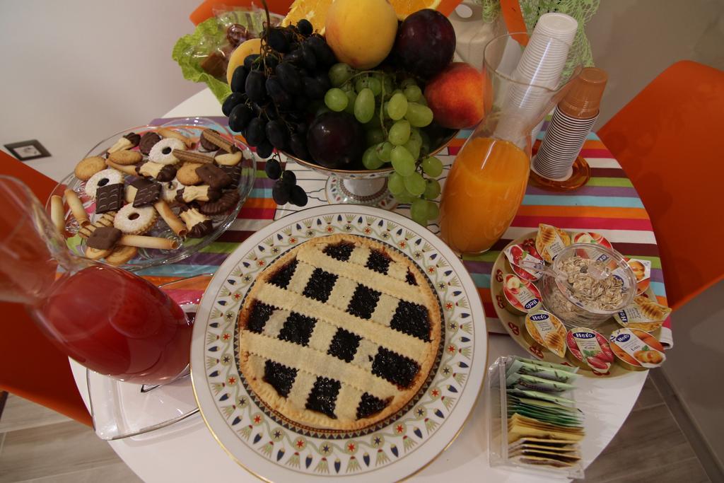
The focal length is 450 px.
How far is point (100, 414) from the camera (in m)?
0.480
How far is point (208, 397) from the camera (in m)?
0.442
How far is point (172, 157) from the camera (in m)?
0.670
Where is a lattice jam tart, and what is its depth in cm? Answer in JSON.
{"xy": [339, 333], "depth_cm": 48.0}
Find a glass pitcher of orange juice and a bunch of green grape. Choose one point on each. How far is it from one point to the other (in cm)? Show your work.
Glass pitcher of orange juice: pixel (501, 140), depth ≈ 51.1 cm
Bunch of green grape: pixel (391, 132), depth ≈ 47.5 cm
Difference in the image plane ≈ 12.6 cm
Depth difference = 51.1 - 47.5 = 3.6 cm
Distance = √(difference in the image plane² + depth difference²) = √(12.6² + 3.6²) = 13.1 cm
